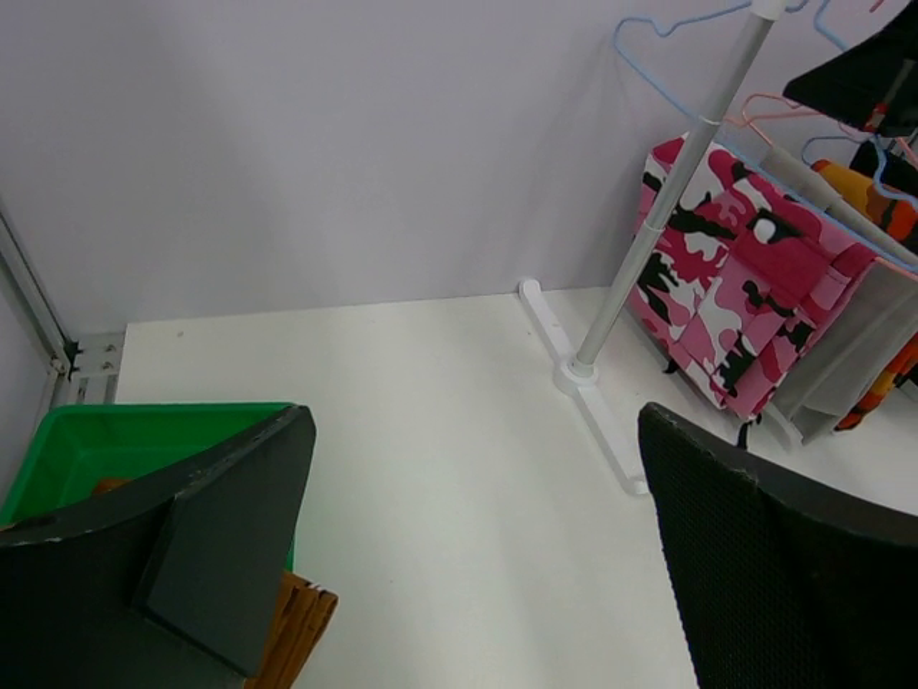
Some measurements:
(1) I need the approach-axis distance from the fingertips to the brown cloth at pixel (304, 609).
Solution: ~35 mm
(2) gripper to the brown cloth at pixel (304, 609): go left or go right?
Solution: left
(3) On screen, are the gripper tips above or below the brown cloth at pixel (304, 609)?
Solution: above
